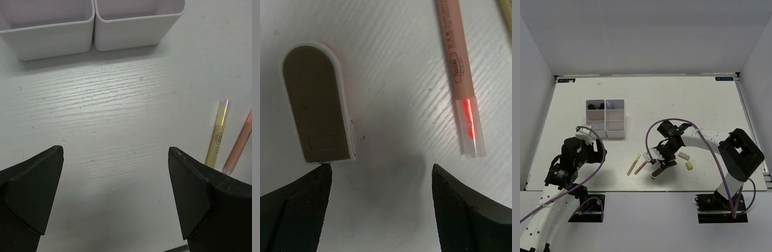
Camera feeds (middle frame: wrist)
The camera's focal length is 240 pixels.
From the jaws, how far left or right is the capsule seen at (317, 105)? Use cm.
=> left: 2.9
